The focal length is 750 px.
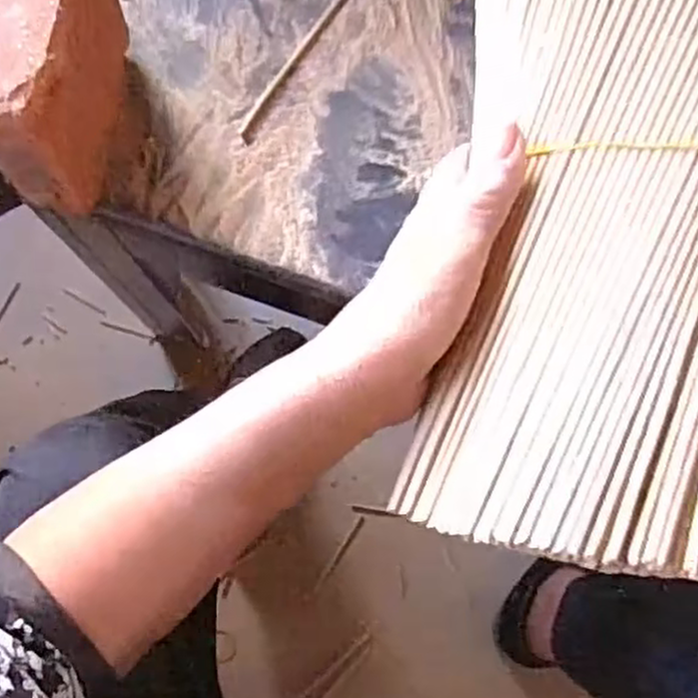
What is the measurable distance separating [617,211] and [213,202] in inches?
9.13

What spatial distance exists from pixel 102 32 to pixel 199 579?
31.4cm

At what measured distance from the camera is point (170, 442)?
34.4cm

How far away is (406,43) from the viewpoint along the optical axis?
49.8 cm

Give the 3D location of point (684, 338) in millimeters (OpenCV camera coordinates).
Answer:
(121, -1, 327)

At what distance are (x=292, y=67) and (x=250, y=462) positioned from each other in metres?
0.274

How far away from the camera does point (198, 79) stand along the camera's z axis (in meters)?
0.489

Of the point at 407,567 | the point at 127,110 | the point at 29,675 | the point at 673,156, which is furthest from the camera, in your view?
the point at 407,567

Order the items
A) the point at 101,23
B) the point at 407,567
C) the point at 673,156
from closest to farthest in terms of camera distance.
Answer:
the point at 673,156 < the point at 101,23 < the point at 407,567

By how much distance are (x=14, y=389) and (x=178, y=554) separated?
639 millimetres

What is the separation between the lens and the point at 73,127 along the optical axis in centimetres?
41.5

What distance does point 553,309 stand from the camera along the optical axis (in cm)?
33.9

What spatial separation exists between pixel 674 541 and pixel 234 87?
1.168 feet

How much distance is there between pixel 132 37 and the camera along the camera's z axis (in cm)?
49.1

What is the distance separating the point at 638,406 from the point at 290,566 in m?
0.608

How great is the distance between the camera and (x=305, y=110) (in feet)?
1.591

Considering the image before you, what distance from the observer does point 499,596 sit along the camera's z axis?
830 mm

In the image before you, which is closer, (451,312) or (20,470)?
(451,312)

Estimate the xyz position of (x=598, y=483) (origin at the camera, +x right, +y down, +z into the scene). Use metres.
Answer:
(0.090, 0.054, 0.311)

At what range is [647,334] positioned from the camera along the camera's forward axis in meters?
0.326

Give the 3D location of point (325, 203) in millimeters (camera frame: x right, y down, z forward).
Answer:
(-21, -86, 473)

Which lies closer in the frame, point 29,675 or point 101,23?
point 29,675

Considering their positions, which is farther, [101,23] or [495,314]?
[101,23]
